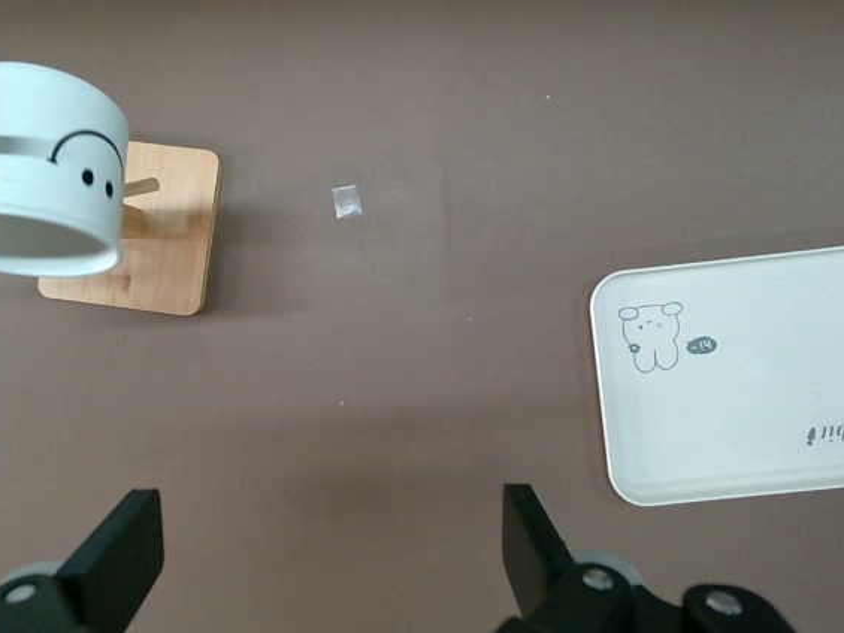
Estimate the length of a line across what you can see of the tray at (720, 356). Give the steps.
True span ~ 22.0 cm
Opposite edges: (715, 261), (738, 496)
Span in the image = sqrt((738 - 715)**2 + (496 - 261)**2) = 236 px
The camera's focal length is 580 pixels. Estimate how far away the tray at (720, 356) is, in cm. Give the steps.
Distance = focal length * true span / span in the image = 580 * 22.0 / 236 = 54.1 cm
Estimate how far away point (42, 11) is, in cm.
57.5
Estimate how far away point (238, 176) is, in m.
0.563
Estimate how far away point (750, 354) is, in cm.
53.8
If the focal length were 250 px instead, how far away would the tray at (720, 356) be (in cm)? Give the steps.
Distance = focal length * true span / span in the image = 250 * 22.0 / 236 = 23.3 cm
